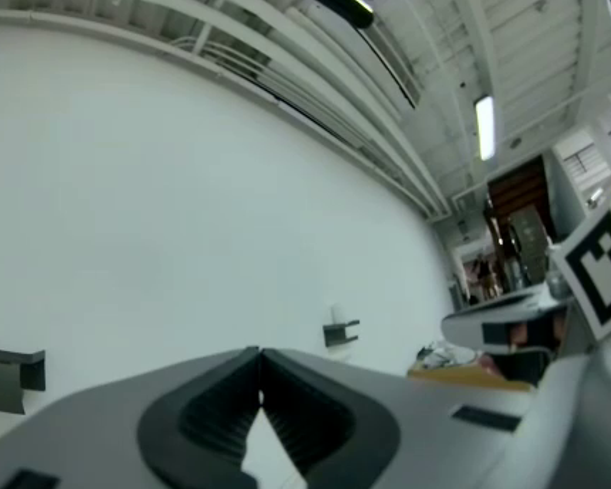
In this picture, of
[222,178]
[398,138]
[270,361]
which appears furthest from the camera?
[398,138]

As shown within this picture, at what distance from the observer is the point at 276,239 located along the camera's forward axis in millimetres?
904

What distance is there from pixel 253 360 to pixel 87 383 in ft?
1.79

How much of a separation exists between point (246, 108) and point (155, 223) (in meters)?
0.98

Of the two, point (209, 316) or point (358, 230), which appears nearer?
point (209, 316)

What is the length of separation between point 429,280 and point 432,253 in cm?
102.8

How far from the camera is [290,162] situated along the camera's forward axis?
4.070ft

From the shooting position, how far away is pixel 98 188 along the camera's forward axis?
1.414ft

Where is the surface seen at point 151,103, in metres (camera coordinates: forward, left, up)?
(0.663, 0.618, 0.623)

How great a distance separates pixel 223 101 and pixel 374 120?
1316 millimetres

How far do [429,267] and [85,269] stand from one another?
3546mm

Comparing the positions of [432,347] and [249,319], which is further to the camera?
[432,347]

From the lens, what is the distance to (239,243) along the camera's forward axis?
75.0 centimetres

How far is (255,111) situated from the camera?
1.20 m

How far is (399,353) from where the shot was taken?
4.645ft

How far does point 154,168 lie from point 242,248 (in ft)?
1.40

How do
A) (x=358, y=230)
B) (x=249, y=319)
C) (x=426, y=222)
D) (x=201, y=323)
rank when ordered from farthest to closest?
(x=426, y=222) → (x=358, y=230) → (x=249, y=319) → (x=201, y=323)

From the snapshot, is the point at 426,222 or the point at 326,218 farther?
the point at 426,222

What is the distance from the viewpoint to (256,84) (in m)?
1.20

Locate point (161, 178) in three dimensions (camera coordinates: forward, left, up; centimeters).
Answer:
(60.0, 47.6, 23.3)

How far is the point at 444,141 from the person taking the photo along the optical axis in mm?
2686

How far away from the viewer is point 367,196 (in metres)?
2.00

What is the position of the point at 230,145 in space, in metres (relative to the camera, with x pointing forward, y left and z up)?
(0.917, 0.335, 0.474)
